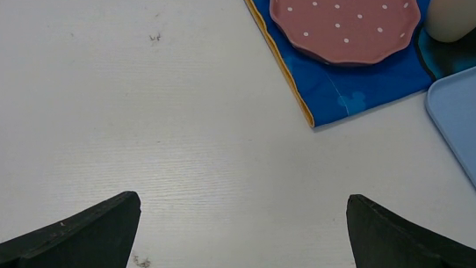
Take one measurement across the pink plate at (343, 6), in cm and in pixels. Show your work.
Real size: about 19.1 cm
Opposite edges: (270, 6), (417, 6)
Size in the image = 417 - 270 = 147 px
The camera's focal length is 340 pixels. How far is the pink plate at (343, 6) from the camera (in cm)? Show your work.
Distance = focal length * real size / size in the image = 340 * 19.1 / 147 = 44.2 cm
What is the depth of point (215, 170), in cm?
37.0
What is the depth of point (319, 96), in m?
0.396
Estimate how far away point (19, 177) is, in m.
0.355
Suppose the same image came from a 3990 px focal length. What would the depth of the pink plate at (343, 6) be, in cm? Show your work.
Distance = focal length * real size / size in the image = 3990 * 19.1 / 147 = 518.4 cm
